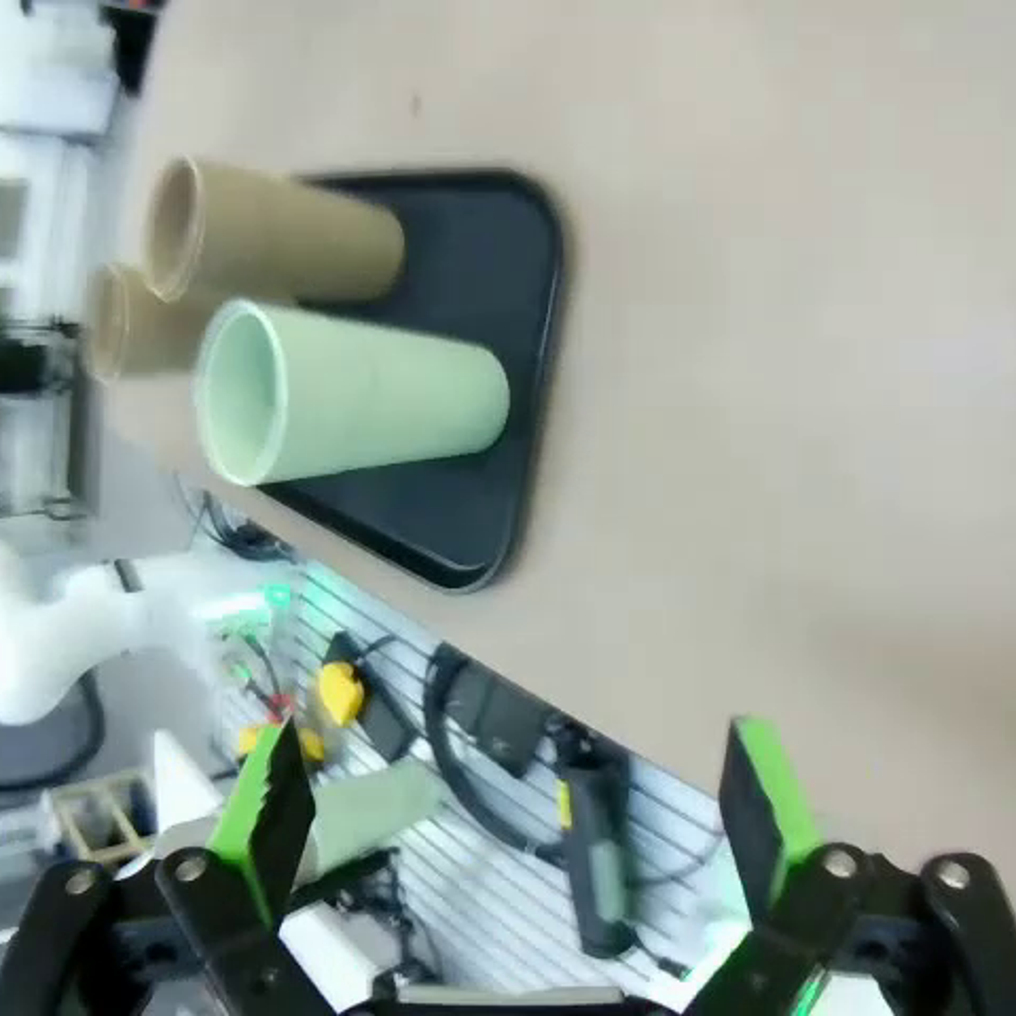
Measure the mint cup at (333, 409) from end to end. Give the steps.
True size ≈ 17.6 cm
Opposite edges: (193, 381), (494, 441)
Size in the image = √((494 - 193)² + (441 - 381)²) = 307 px
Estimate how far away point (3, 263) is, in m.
3.261
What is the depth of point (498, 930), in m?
0.726
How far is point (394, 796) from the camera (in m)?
0.733
